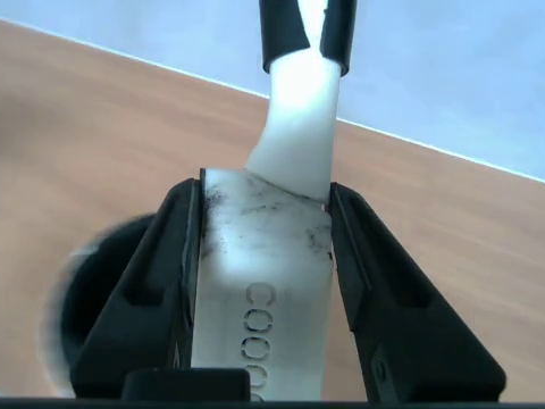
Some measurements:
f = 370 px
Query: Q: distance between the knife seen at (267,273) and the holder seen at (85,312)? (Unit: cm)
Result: Around 17.5 centimeters, point to point.
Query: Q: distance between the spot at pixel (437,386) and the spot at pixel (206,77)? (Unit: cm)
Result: Around 77.9 centimeters, point to point.
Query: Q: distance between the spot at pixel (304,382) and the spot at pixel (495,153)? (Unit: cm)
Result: Around 61.7 centimeters, point to point.
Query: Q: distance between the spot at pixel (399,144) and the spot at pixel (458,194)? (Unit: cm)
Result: Around 12.7 centimeters, point to point.
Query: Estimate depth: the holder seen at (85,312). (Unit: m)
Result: Roughly 0.231 meters.
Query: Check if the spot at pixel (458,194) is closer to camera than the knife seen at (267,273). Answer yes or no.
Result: No.
